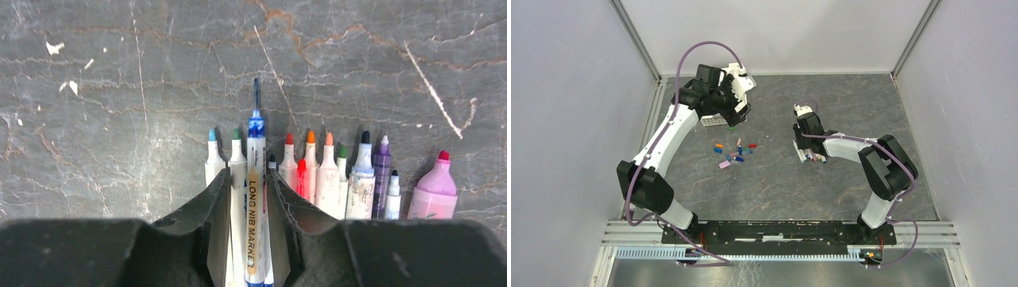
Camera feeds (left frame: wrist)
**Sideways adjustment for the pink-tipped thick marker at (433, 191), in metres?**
right by 0.108 metres

